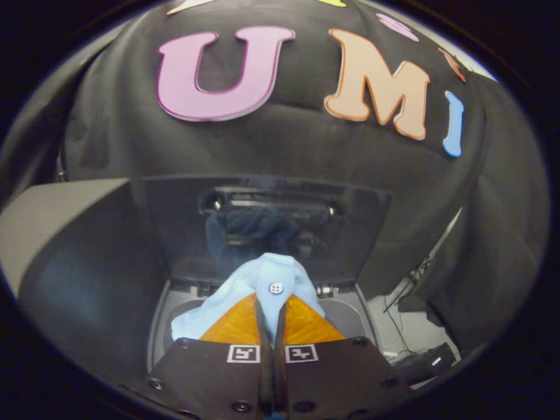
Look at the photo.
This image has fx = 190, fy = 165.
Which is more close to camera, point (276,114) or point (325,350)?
Point (325,350).
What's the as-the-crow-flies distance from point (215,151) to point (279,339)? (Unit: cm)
Approximately 39.4 cm.
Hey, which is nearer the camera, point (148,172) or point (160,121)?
Point (160,121).
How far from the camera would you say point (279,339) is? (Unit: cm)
Approximately 7.2 cm.
